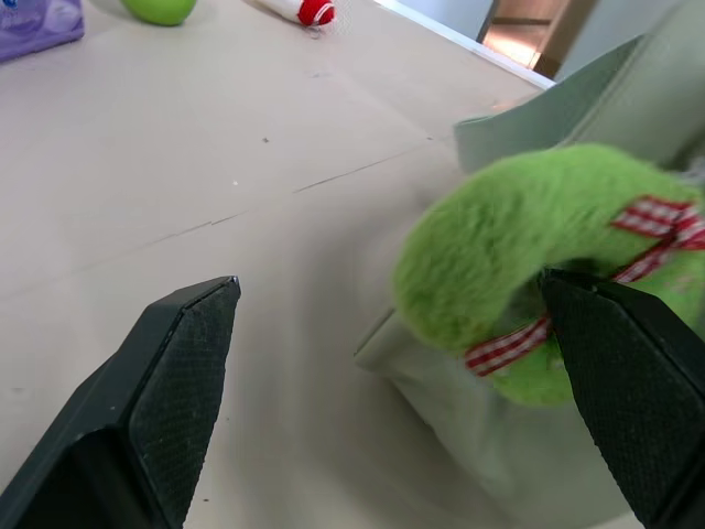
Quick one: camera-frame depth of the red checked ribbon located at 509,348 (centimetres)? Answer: Around 10.0 centimetres.
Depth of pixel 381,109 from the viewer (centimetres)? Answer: Around 40.4 centimetres.
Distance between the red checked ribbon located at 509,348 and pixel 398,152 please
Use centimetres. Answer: Around 27.1 centimetres.
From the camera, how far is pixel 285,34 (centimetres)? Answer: Around 49.0 centimetres.
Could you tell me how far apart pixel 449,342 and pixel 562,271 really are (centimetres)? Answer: Around 2.9 centimetres.
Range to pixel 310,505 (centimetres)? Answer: Around 14.2 centimetres.
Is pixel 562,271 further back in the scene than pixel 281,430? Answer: No.
